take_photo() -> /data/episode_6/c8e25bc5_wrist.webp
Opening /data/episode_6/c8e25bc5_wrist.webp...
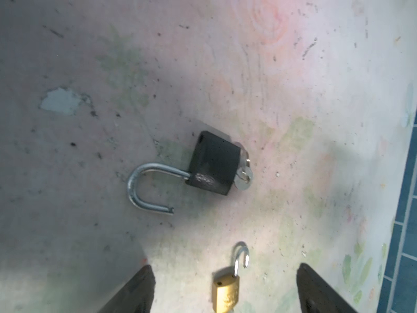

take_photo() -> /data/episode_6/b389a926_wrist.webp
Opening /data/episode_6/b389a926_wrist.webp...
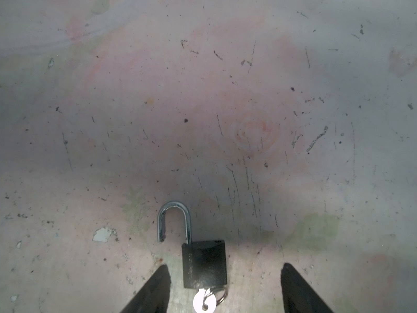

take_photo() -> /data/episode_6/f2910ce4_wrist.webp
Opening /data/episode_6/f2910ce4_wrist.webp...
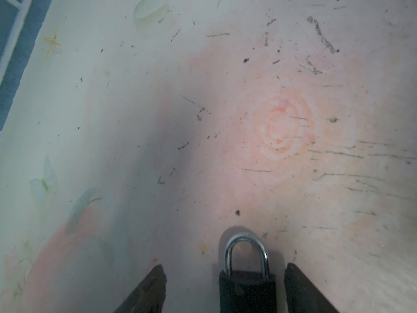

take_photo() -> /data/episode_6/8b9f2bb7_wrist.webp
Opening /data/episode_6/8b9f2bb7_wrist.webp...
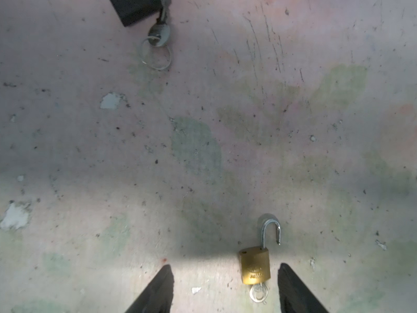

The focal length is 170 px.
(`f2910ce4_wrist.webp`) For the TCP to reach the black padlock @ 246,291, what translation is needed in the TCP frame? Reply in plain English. The move is 13 mm to the right, 8 mm down and 5 mm back.
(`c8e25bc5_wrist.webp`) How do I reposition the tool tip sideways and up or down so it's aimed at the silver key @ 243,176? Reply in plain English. 16 mm to the right and 24 mm up in the tool frame.
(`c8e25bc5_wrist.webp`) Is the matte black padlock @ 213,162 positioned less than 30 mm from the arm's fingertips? Nope.
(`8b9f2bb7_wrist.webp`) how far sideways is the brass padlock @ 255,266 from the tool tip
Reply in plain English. Roughly 23 mm to the right for the brass padlock @ 255,266.
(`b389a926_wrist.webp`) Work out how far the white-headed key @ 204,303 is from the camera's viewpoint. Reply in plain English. Somewhere near 133 mm.
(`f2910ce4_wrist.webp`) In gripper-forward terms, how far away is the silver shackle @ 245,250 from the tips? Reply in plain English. Looks like 15 mm.
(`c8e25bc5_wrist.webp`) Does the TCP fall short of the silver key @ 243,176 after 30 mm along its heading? Yep.
